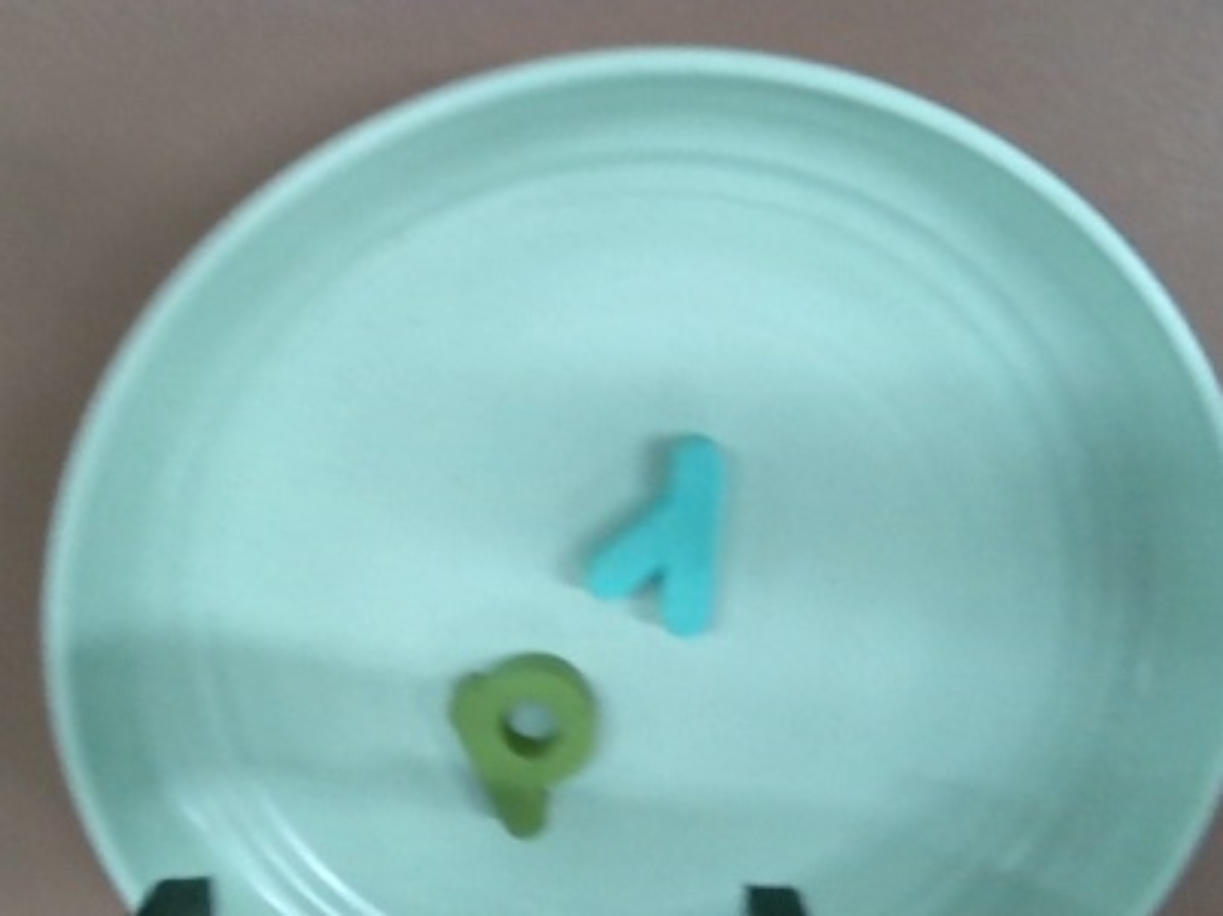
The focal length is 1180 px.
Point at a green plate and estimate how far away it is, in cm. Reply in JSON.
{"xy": [953, 716], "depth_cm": 21.9}
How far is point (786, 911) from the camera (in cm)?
14.3
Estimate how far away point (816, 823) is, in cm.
22.7
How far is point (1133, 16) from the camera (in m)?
0.189
